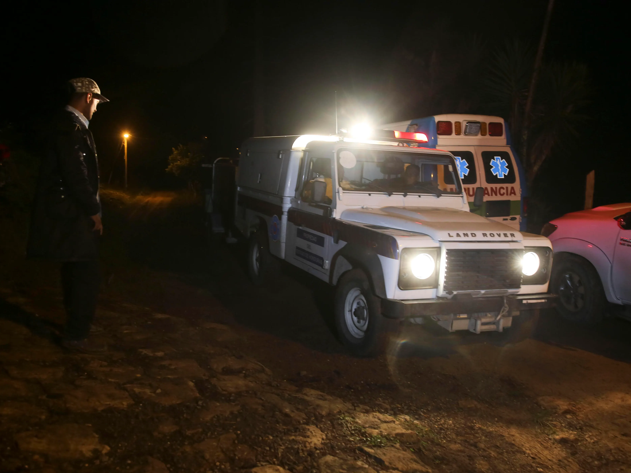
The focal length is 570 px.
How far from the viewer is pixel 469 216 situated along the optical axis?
591 centimetres

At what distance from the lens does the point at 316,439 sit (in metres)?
3.56

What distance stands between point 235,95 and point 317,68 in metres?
3.29

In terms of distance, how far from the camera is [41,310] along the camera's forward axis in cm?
529

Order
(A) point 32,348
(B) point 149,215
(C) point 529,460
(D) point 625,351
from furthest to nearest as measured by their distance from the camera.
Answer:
(B) point 149,215 → (D) point 625,351 → (A) point 32,348 → (C) point 529,460

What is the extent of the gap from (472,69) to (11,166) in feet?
38.6

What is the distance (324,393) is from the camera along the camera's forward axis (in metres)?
4.38

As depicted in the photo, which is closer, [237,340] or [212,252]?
[237,340]

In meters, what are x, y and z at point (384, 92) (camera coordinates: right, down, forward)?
(2.41, -5.07, 20.16)

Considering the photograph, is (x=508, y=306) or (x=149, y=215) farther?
(x=149, y=215)

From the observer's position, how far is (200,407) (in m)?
3.80

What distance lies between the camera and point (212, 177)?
1091 cm

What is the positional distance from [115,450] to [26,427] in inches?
21.4

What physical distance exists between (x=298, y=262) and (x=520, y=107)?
9445mm

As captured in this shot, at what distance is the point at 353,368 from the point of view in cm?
501

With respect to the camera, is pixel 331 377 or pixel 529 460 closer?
pixel 529 460

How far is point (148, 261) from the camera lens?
924cm

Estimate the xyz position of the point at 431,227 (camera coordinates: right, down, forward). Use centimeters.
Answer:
(102, -8, 509)

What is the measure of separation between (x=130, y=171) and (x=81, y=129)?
149 feet

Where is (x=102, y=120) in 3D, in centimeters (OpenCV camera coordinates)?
(-1512, -826, 3934)

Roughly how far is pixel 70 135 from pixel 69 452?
217 centimetres

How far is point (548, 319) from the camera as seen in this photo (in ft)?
23.1

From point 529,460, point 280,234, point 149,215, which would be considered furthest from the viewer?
point 149,215
